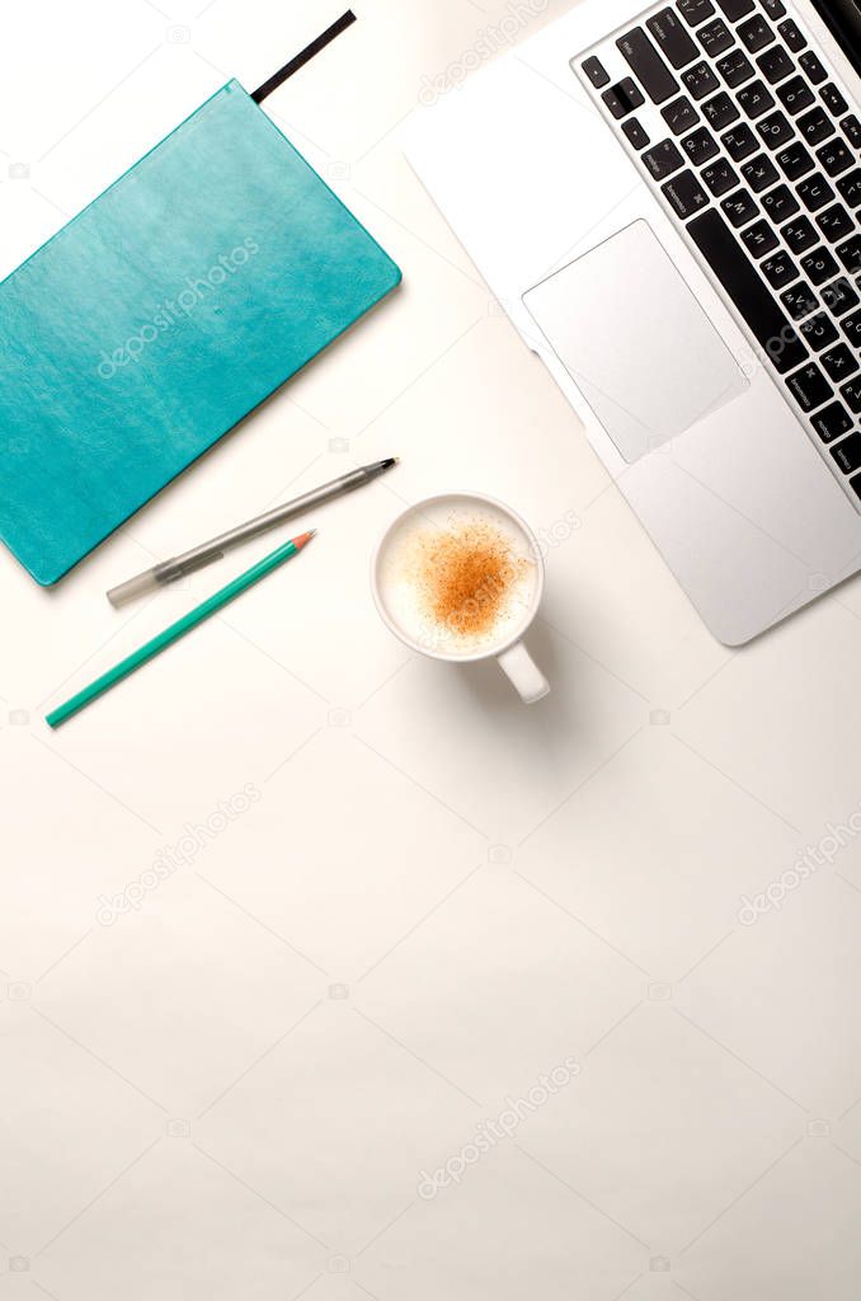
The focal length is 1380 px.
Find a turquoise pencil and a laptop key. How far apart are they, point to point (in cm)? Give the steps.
Turquoise pencil: at (175, 632), depth ≈ 75.2 cm
Laptop key: at (747, 290), depth ≈ 69.8 cm
Offset across the image ≈ 34.5 cm
Depth offset = 75.2 − 69.8 = 5.4 cm
Straight-line distance = √(offset across the image² + depth offset²) = √(34.5² + 5.4²) = 34.9 cm
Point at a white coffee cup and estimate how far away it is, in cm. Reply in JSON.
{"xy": [436, 633], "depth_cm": 70.9}
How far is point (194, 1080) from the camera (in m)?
0.766
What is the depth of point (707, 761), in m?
0.753
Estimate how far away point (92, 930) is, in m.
0.765
